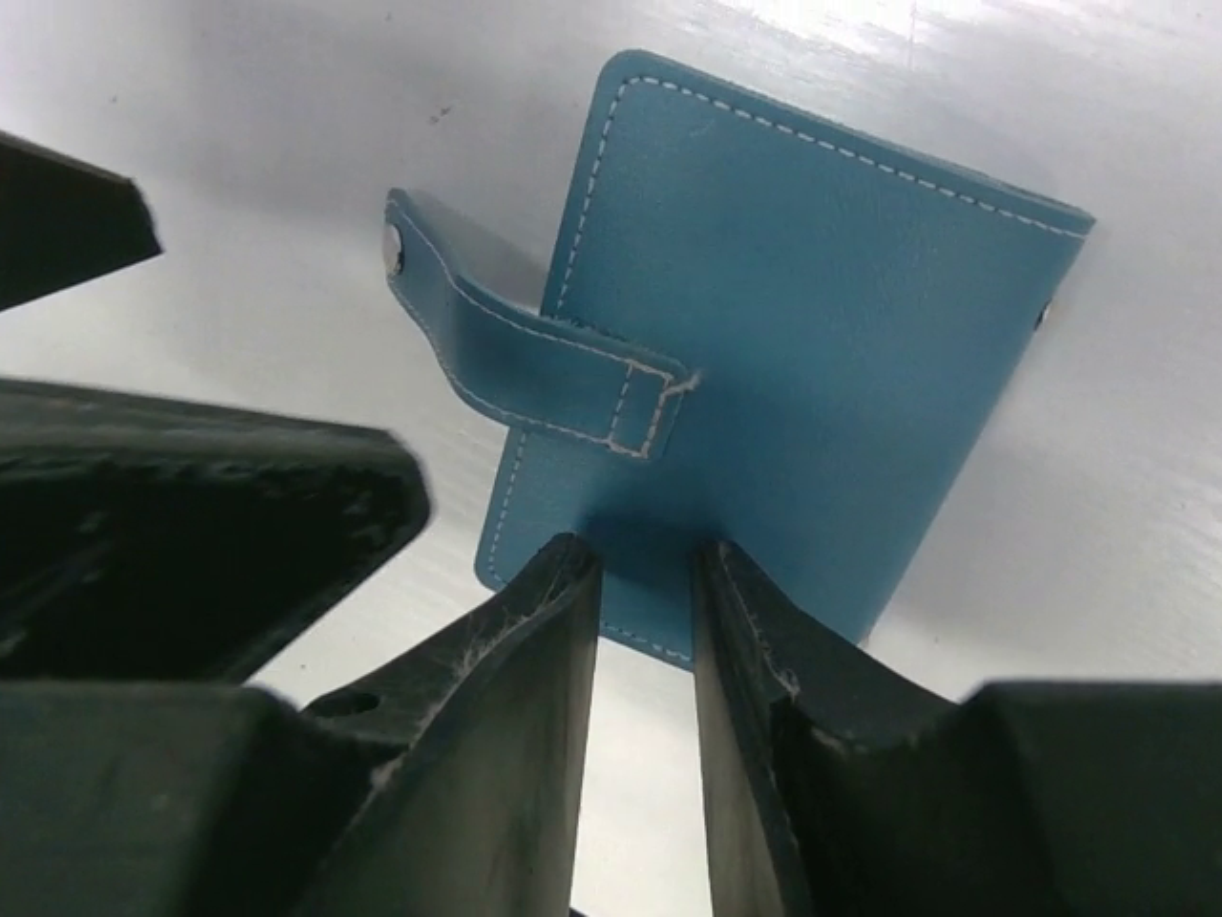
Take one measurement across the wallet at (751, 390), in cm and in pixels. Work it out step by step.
True size ~ 11.9 cm
Endpoints: (386, 258), (959, 466)
Size in pixels = sqrt((959 - 386)**2 + (466 - 258)**2) = 610 px
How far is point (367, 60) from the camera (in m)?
0.158
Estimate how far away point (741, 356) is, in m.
0.134
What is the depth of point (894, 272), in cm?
12.6
